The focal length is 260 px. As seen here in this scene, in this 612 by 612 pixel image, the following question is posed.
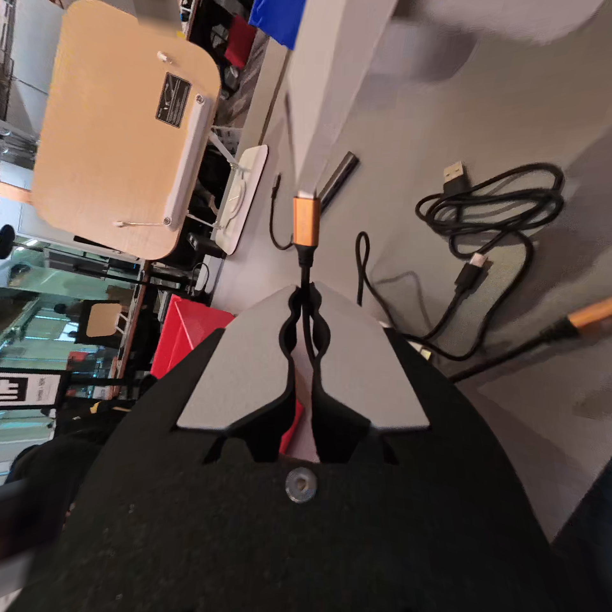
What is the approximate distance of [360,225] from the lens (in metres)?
0.256

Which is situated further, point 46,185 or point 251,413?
point 46,185

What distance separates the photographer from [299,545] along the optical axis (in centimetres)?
4.2

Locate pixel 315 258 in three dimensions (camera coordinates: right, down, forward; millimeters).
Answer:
(12, -56, 306)

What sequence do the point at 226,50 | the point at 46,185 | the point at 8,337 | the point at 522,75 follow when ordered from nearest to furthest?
1. the point at 522,75
2. the point at 46,185
3. the point at 226,50
4. the point at 8,337

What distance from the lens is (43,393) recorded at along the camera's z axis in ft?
2.602

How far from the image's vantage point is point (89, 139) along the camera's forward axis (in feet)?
1.336

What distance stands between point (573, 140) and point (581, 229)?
52mm

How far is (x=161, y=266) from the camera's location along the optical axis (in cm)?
274.5

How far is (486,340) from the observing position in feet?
0.506

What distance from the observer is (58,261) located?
159.2 cm

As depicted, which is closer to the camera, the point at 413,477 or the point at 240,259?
the point at 413,477

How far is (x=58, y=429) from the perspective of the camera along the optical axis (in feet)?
3.792

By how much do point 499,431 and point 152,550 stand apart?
0.548 feet

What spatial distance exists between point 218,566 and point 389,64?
151mm

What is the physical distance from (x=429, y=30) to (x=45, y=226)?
6.776 metres

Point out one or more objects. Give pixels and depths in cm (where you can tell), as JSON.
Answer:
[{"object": "table", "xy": [414, 116], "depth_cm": 22.9}, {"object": "cable", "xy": [305, 274]}, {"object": "orange plug", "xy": [306, 220], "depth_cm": 10.7}, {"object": "black coil", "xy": [490, 212], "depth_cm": 16.6}]

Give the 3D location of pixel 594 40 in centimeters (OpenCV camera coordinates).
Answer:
(15.8, -14.5, 14.0)
